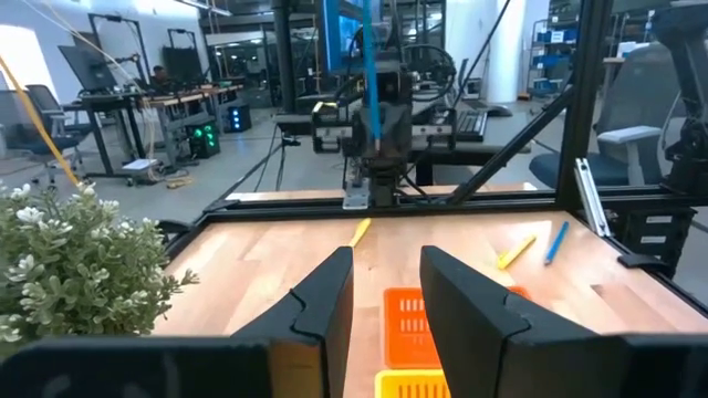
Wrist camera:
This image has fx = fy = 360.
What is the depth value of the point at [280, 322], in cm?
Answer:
around 6.2 cm
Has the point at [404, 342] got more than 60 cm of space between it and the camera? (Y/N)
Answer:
N
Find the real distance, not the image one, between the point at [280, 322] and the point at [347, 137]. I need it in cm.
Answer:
around 42.4 cm
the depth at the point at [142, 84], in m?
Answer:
around 4.183 m
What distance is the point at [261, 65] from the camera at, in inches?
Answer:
around 206.2 in
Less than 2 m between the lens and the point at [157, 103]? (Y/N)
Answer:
N
